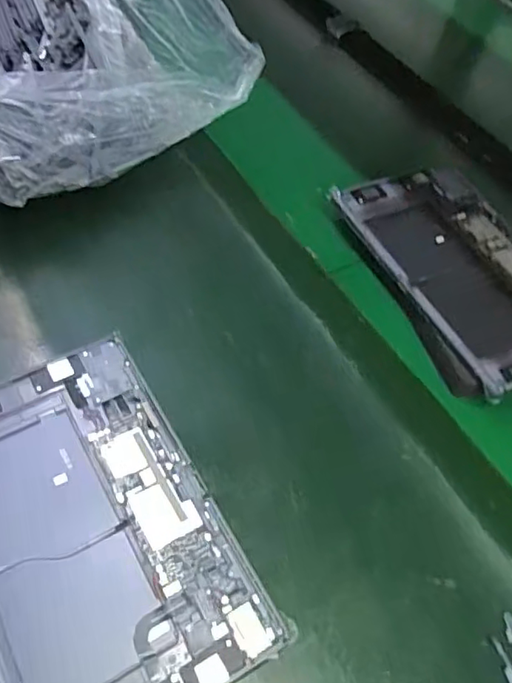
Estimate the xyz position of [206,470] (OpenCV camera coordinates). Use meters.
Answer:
(-0.041, 0.098, 0.428)

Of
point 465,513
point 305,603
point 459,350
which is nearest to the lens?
point 305,603

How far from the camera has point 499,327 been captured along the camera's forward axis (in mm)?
550

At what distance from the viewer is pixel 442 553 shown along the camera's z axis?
43.7cm

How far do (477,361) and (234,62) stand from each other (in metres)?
0.353

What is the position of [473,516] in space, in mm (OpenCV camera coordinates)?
(160, 134, 454)

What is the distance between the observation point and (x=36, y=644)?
33.7 cm

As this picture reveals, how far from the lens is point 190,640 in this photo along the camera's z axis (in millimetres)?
354

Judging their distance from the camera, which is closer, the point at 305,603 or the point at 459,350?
the point at 305,603

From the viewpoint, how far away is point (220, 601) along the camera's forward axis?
1.209 ft

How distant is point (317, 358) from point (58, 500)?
24.5 cm

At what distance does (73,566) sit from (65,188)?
1.115 feet

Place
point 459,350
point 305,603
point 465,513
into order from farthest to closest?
point 459,350 → point 465,513 → point 305,603

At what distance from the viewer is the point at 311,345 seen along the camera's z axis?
1.682 feet

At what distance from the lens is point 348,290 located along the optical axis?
56.8cm

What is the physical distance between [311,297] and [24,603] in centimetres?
34.2

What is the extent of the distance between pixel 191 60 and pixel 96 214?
0.171 metres

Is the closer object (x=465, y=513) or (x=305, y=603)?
(x=305, y=603)

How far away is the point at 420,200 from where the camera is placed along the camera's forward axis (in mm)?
625

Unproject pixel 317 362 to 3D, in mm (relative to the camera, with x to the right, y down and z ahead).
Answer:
(48, 19, 505)

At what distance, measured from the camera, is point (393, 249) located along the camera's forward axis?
1.922ft

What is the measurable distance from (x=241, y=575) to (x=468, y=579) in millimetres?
170
